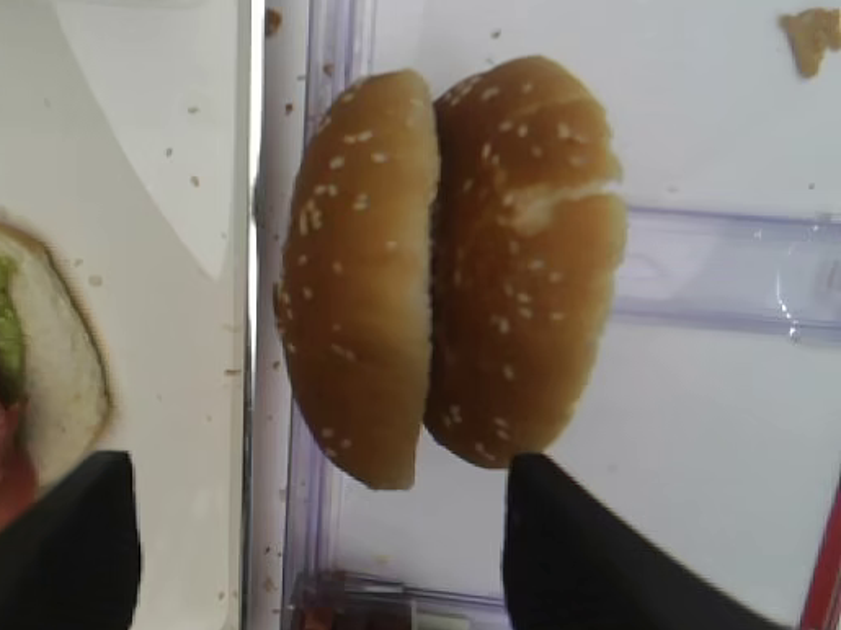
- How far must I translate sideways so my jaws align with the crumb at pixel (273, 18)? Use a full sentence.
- The left-right offset of the crumb at pixel (273, 18) with respect to the end effector is 0.013 m left.
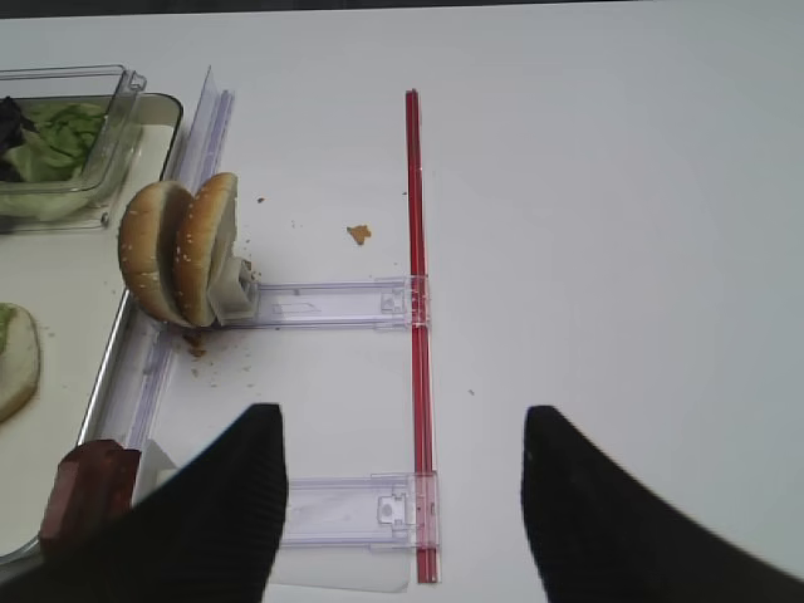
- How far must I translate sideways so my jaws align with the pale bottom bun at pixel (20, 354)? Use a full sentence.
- The left-right offset of the pale bottom bun at pixel (20, 354) with respect to the end effector is 0.232 m left.
